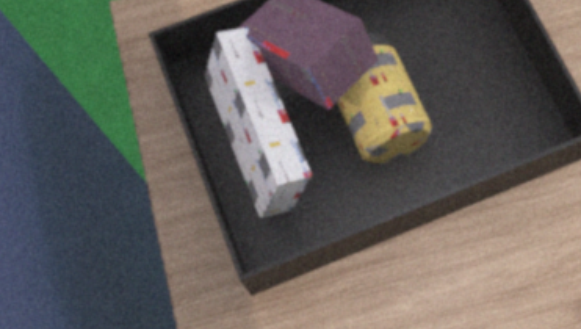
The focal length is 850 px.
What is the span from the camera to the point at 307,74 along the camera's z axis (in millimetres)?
827

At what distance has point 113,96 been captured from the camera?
6.501 feet

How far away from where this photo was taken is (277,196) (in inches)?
33.48

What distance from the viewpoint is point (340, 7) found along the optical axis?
3.336 ft

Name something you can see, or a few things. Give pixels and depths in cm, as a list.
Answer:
- box (310, 46): 83.7 cm
- jar (384, 108): 87.6 cm

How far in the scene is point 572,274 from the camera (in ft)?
2.879

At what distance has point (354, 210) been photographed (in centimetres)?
92.7

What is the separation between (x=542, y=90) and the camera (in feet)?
3.119

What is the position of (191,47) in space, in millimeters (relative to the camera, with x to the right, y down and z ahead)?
(-113, -135, 998)

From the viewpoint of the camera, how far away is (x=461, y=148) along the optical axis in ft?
3.077

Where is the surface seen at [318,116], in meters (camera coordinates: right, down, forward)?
(0.033, -0.055, 0.971)
